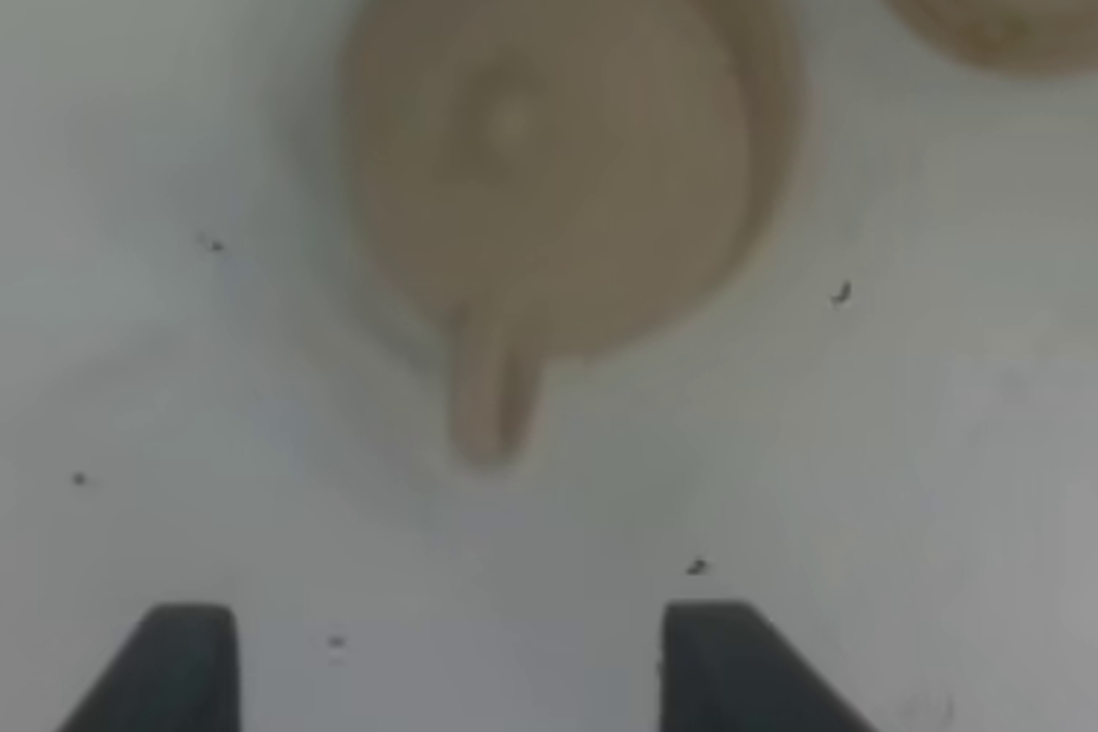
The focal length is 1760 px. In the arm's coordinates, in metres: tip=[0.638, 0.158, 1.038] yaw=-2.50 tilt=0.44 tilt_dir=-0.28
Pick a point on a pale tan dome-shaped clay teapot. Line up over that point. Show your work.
Pale tan dome-shaped clay teapot: at (556, 161)
Going straight down, the gripper lands at: (771, 271)
Error right in the image ≈ -0.040 m
Error up in the image ≈ 0.027 m
Image right, in the arm's axes = (cos(yaw), sin(yaw)) = (cos(-2.50), sin(-2.50)) = (-0.801, -0.598)
Image up, in the arm's axes = (-sin(yaw), cos(yaw)) = (0.598, -0.801)
Move = error right * image right + error up * image up = -0.040 * (-0.801, -0.598) + 0.027 * (0.598, -0.801) = (0.048, 0.002) m
Target = tip + move = (0.638, 0.158) + (0.048, 0.002) = (0.686, 0.160) m
Length of the move = sqrt(0.048^2 + 0.002^2) = 0.048 m
Lined up before moving (within 0.02 m)? 0.048 >= 0.02, so no
